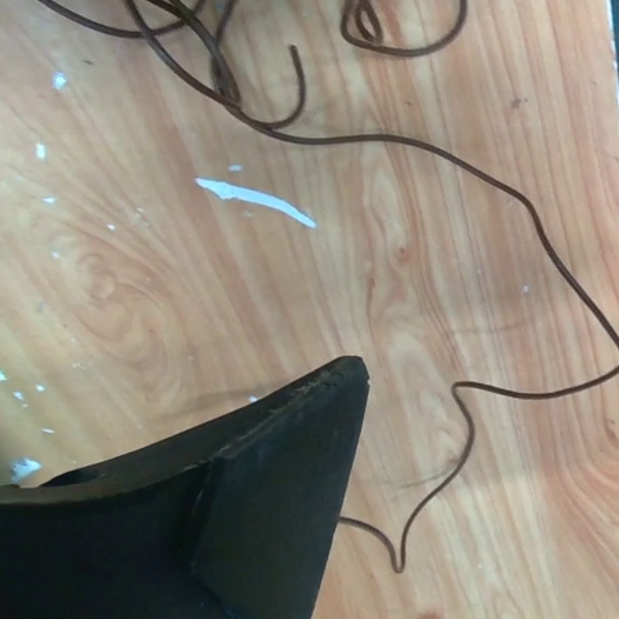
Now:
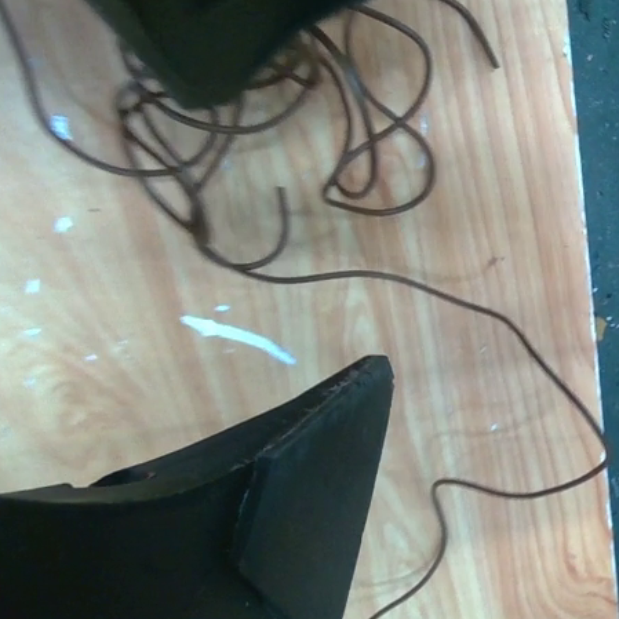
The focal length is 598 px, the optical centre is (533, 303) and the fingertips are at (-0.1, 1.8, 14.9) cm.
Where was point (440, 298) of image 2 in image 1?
[461, 166]
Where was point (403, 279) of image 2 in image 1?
[423, 144]
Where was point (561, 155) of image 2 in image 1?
out of view
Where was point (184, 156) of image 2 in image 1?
[185, 4]
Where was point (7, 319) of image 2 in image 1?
[22, 187]
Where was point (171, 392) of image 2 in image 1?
[195, 260]
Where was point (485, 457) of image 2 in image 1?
[508, 351]
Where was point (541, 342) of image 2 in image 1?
[571, 202]
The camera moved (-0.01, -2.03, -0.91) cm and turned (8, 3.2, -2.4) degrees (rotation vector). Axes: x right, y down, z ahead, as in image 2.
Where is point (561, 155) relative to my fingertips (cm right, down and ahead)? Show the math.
Same point in image 1: out of view, so can't triangulate
Depth by eye ≈ 17.7 cm
Right of the camera = (x − centre x) × depth / focal length = (561 − 533) × 17.7 / 598 = 0.8 cm
Down from the camera = (y − centre y) × depth / focal length = (155 − 303) × 17.7 / 598 = -4.4 cm
From the fingertips = (right, down, depth) − fingertips = (0.8, -4.4, 17.7) − (-0.1, 1.8, 14.9) = (0.9, -6.2, 2.8) cm
Between the fingers? no
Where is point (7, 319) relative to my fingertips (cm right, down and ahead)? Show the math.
Same point in image 1: (22, 187)
Lens distortion: small
Corrected for the turn = (22, 187) rotated by (-8, -3.2, 2.4) degrees = (-24, 246)
Parallax in y = 246 − 319 = -73 px
Pixels from centre = 246 − 303 = -57 px
Depth = (focal length × move down − pixels from centre × move ahead) / parallax = (598 × (-2.03) − (-57) × (-0.91)) / (-73) = (-1213.94 − 51.87) / (-73) = -1265.81 / (-73) = 17.3 cm
Right of the camera ≈ -15.5 cm
Down from the camera ≈ 0.4 cm
From the fingertips = (right, down, depth) − fingertips = (-15.5, 0.4, 17.3) − (-0.1, 1.8, 14.9) = (-15.4, -1.4, 2.4) cm
Between the fingers? no
